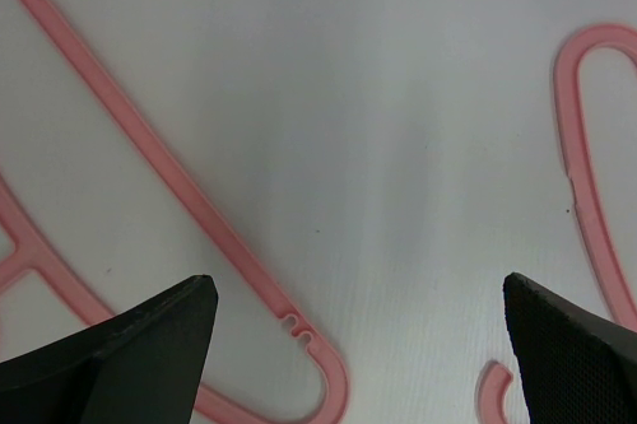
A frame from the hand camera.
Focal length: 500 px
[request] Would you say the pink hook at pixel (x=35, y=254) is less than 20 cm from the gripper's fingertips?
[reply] no
